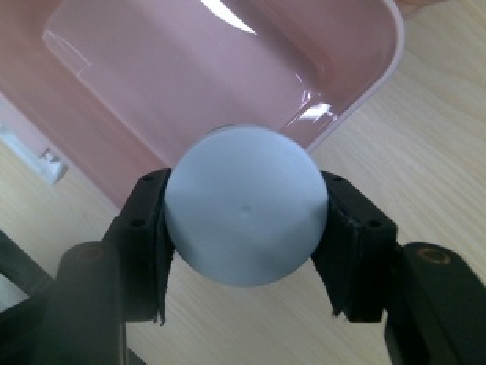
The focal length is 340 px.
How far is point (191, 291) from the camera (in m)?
0.311
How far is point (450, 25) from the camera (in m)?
0.261
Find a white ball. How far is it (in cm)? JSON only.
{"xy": [244, 191], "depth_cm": 8.5}
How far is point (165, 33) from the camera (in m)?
0.279
